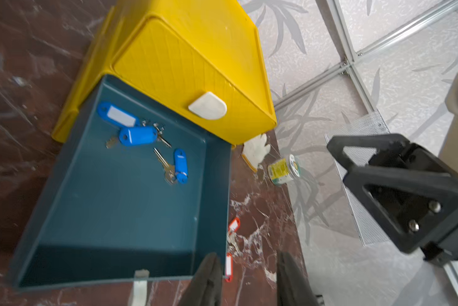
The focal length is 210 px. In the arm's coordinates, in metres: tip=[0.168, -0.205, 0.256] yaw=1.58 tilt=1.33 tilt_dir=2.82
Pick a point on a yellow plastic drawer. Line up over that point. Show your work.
Yellow plastic drawer: pixel (176, 42)
Going straight down, the gripper lands at: (48, 300)
Error right in the picture ≈ -0.056 m (measured parallel to the ground, though from here the point appears right of the landing spot)
Error up in the picture ≈ 0.151 m
Picture right, in the arm's axes = (cos(yaw), sin(yaw)) = (cos(1.58), sin(1.58)) = (-0.009, 1.000)
Picture up, in the arm's axes = (-sin(yaw), cos(yaw)) = (-1.000, -0.009)
Move = error right * picture right + error up * picture up = -0.056 * (-0.009, 1.000) + 0.151 * (-1.000, -0.009) = (-0.150, -0.057) m
New position = tip + move = (0.168, -0.205) + (-0.150, -0.057) = (0.018, -0.262) m
Length of the move = sqrt((-0.150)^2 + (-0.057)^2) = 0.160 m
Already lined up (within 0.02 m)? 0.160 >= 0.02, so no
